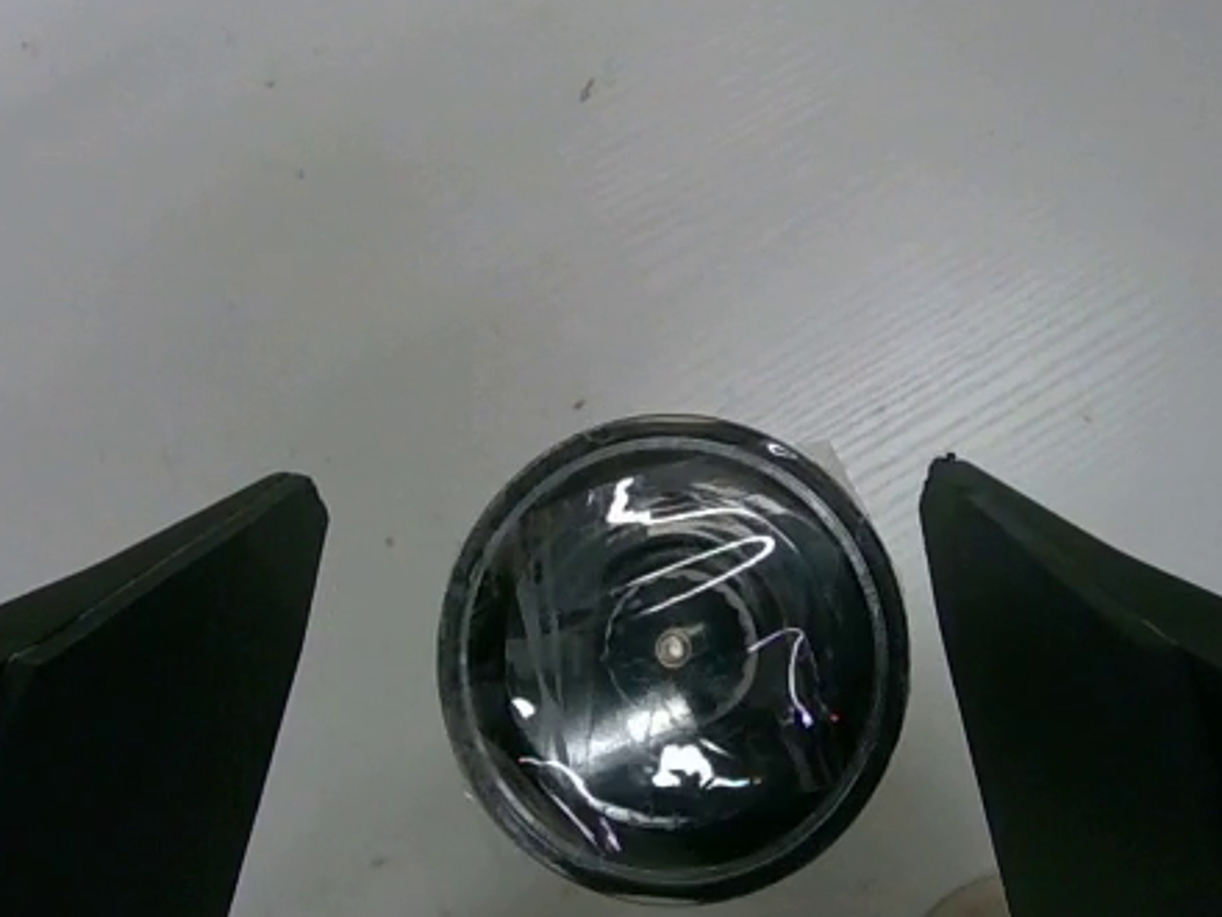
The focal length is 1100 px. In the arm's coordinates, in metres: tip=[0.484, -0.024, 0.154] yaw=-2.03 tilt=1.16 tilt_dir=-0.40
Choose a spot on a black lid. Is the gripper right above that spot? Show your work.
Black lid: pixel (673, 651)
Going straight down, the gripper lands at: (618, 493)
Error right in the picture: about 0.007 m
Error up in the picture: about -0.021 m
Picture right, in the arm's axes = (cos(yaw), sin(yaw)) = (cos(-2.03), sin(-2.03)) = (-0.443, -0.896)
Picture up, in the arm's axes = (-sin(yaw), cos(yaw)) = (0.896, -0.443)
Move = error right * picture right + error up * picture up = 0.007 * (-0.443, -0.896) + (-0.021) * (0.896, -0.443) = (-0.022, 0.003) m
Goal = tip + move = (0.484, -0.024) + (-0.022, 0.003) = (0.462, -0.021) m
Distance to move = sqrt((-0.022)^2 + 0.003^2) = 0.022 m
Lined up (within 0.02 m)? 0.022 >= 0.02, so no
